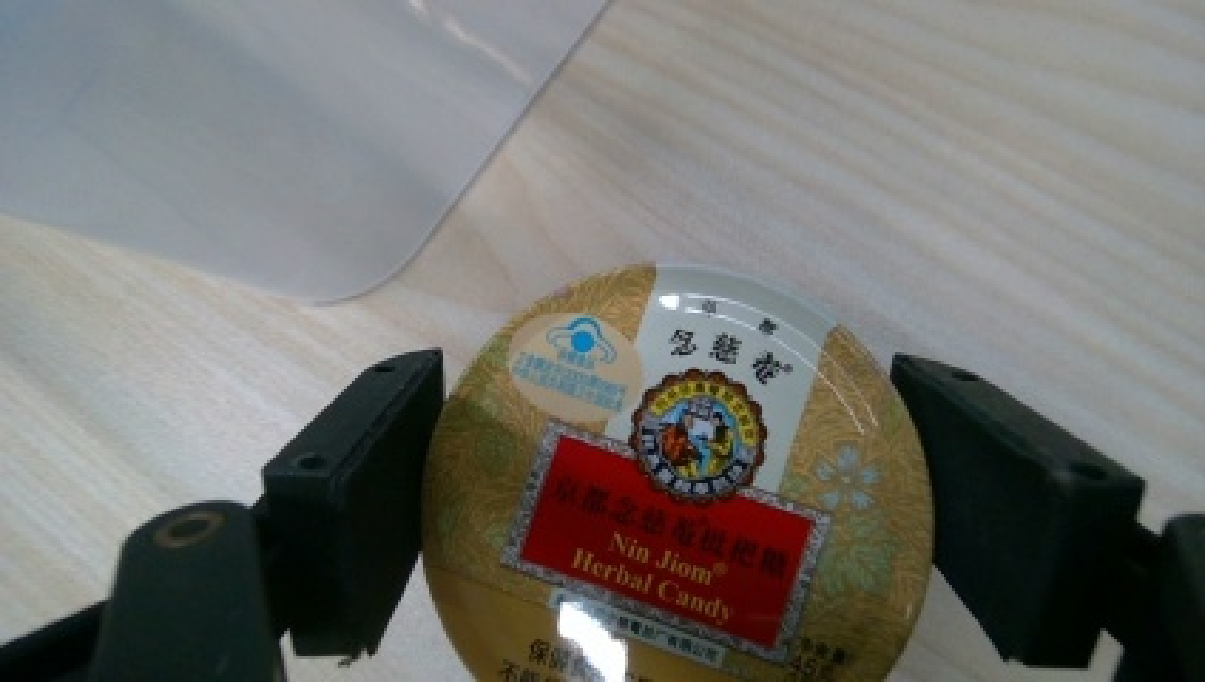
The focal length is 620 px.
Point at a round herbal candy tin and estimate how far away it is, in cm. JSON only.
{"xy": [680, 504], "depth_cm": 7.1}
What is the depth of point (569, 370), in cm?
7.3
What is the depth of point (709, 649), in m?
0.070
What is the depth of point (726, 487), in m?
0.071
